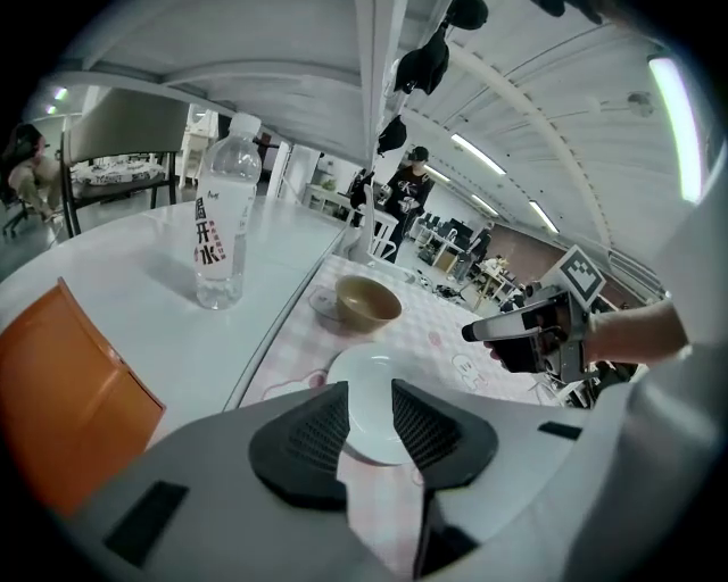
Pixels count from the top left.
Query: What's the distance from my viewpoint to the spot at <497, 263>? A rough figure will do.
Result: ~2545 millimeters
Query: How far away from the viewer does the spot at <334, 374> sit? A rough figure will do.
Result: ~182 millimeters
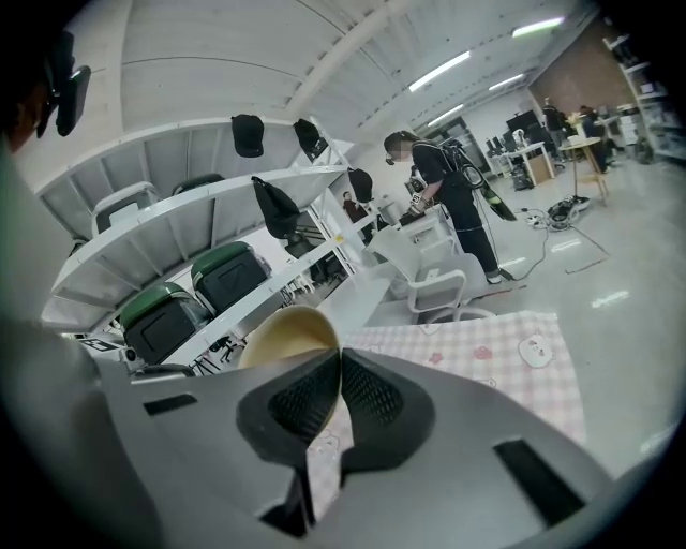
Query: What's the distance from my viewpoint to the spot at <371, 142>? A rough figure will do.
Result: ~3850 millimeters
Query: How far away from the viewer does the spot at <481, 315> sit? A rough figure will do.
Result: ~879 millimeters
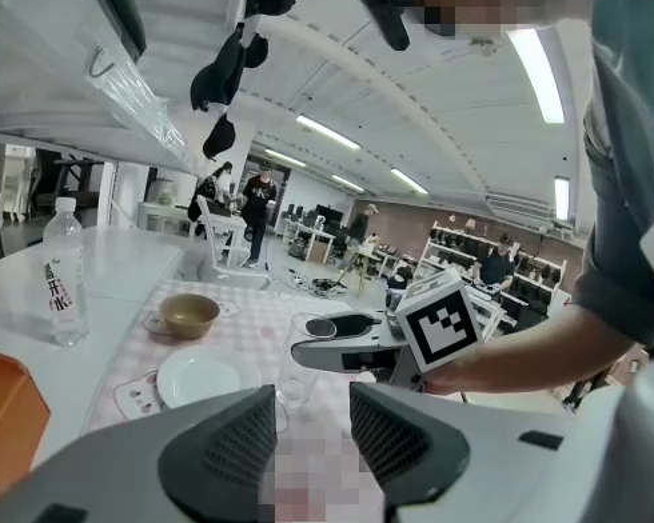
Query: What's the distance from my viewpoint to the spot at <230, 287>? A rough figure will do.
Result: ~570 millimeters
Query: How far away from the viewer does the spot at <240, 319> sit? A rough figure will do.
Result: ~438 millimeters
